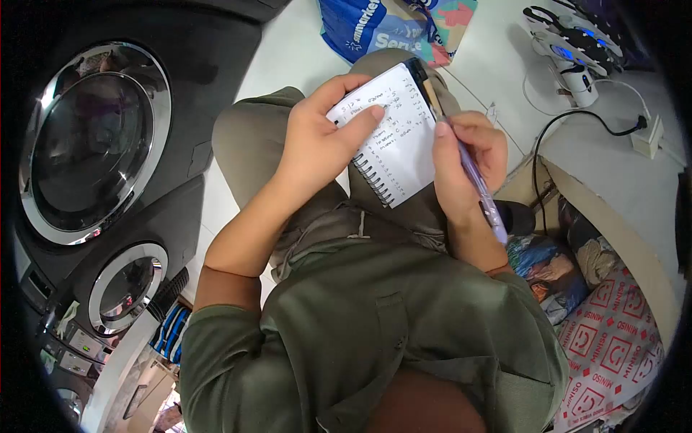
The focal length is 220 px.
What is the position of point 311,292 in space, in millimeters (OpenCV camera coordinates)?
(-42, 67, 206)

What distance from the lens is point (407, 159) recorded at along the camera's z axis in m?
0.220

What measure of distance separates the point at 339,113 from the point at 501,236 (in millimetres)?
177

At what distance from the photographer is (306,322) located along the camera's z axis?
18.1 centimetres

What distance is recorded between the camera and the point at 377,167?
218 millimetres

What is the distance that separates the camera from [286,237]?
1.180 feet

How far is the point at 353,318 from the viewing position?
190mm

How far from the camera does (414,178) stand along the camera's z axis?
0.771 feet

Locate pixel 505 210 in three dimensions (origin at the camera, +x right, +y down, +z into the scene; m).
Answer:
(0.460, -0.041, 0.565)

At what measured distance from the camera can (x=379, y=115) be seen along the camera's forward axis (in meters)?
0.178

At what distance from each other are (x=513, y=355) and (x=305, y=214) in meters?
0.345

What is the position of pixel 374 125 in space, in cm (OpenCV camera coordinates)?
(1.6, -8.4, 17.6)

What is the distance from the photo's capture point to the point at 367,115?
0.567ft

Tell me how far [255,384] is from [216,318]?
3.42 inches

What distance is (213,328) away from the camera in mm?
169
